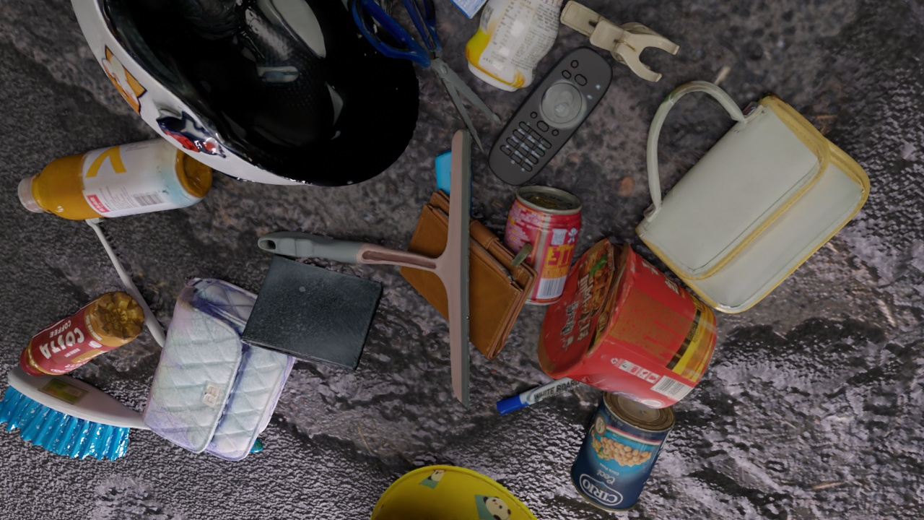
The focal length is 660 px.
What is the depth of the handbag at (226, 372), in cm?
72.3
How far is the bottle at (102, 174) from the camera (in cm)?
64.7
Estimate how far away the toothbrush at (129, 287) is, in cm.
72.5
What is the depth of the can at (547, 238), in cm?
60.6
